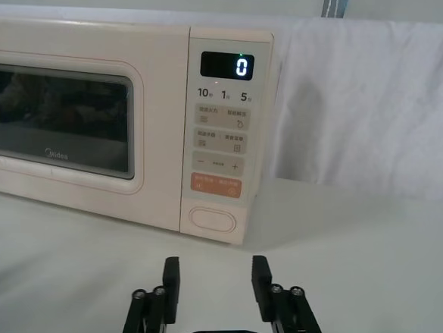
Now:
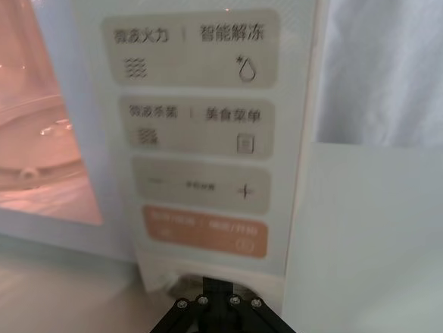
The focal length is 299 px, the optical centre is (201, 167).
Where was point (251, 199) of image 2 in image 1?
[236, 170]
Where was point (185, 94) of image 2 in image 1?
[219, 129]
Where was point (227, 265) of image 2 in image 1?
[223, 203]
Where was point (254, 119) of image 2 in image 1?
[240, 140]
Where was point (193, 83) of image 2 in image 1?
[222, 126]
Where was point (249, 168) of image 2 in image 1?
[237, 157]
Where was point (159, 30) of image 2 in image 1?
[214, 109]
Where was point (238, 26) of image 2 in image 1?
[238, 112]
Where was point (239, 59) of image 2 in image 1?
[238, 121]
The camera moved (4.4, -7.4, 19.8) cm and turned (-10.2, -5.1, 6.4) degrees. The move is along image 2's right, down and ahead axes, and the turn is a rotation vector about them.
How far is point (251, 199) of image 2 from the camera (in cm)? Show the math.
Match in image 1: (236, 170)
Lens distortion: small
Corrected for the turn = (236, 170) rotated by (10.2, 5.1, -6.4) degrees = (261, 110)
Shift in y = 110 - 199 = -89 px
Pixels from centre = 110 - 167 = -57 px
Depth = (focal length × move down - pixels from centre × move ahead) / shift = (299 × (-7.4) - (-57) × 19.8) / (-89) = (-2212.6 - (-1128.6)) / (-89) = -1084 / (-89) = 12.2 cm
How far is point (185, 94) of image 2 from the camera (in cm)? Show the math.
Match in image 1: (219, 129)
Lens distortion: small
Corrected for the turn = (219, 129) rotated by (10.2, 5.1, -6.4) degrees = (240, 69)
Shift in x = 240 - 185 = 55 px
Pixels from centre = 240 - 201 = 39 px
Depth = (focal length × move right - pixels from centre × move ahead) / shift = (299 × 4.4 - 39 × 19.8) / 55 = (1315.6 - 772.2) / 55 = 543.4 / 55 = 9.9 cm
